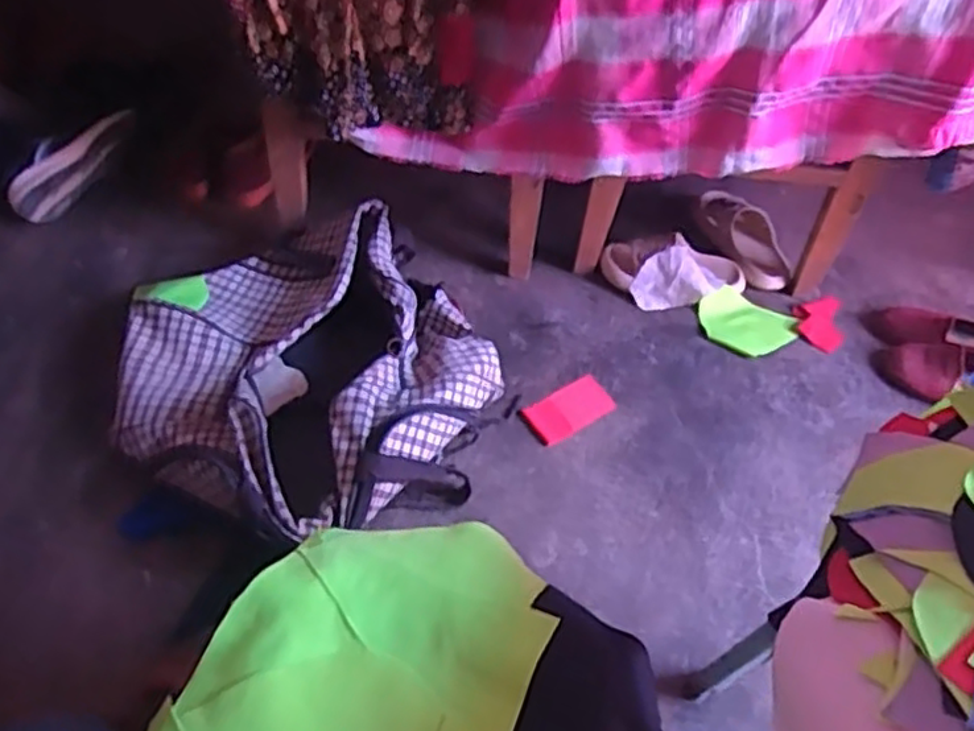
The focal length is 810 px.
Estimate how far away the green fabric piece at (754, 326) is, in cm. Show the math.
Endpoints: (699, 300), (790, 343)
Actual size ≈ 14.4 cm
Size in pixels = √((790 − 699)² + (343 − 300)²) = 101 px
Depth = focal length × actual size / size in pixels = 810 × 14.4 / 101 = 115.5 cm
